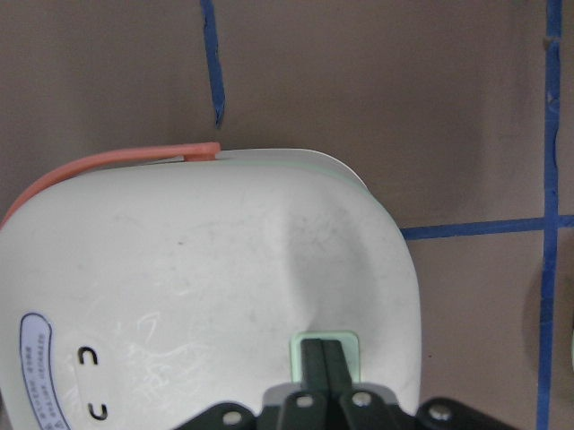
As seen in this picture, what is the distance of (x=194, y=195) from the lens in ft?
0.509

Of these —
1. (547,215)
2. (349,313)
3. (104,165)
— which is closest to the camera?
(349,313)

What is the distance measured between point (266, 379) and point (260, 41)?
0.788 feet

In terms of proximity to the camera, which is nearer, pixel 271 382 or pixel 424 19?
pixel 271 382

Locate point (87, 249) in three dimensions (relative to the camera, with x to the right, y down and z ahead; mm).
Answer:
(-78, 14, 157)

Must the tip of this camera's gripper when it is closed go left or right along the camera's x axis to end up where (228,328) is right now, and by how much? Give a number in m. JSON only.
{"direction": "left", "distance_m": 0.035}

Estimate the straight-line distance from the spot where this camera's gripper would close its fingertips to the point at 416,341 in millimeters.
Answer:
39

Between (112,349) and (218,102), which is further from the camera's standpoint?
(218,102)

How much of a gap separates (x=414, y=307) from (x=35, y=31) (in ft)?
1.123

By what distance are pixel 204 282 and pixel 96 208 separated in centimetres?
5.1

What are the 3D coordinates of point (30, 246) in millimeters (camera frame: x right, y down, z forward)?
(-103, 14, 161)

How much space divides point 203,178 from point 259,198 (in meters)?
0.026

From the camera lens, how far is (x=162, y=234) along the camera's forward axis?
154 millimetres

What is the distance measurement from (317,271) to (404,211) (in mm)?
191

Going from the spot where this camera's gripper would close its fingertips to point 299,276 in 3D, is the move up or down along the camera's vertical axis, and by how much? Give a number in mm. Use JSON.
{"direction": "up", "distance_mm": 37}

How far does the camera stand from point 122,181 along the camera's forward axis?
16.5 centimetres

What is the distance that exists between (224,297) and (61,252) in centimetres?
6.6

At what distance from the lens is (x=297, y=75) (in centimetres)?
30.8

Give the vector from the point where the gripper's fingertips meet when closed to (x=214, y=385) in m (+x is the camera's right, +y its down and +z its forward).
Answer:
(-0.041, 0.007, 0.000)

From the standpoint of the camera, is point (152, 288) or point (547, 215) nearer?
point (152, 288)

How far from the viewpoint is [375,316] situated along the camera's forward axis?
15.4cm

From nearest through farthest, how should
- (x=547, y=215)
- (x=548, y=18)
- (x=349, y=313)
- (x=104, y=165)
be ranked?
1. (x=349, y=313)
2. (x=104, y=165)
3. (x=548, y=18)
4. (x=547, y=215)

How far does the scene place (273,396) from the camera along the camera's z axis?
152 mm

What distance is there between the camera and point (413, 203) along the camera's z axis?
321mm

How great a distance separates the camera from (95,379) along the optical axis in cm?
16.5

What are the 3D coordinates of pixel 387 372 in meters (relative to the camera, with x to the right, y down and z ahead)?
(0.036, 0.061, 0.158)

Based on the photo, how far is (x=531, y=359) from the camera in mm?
341
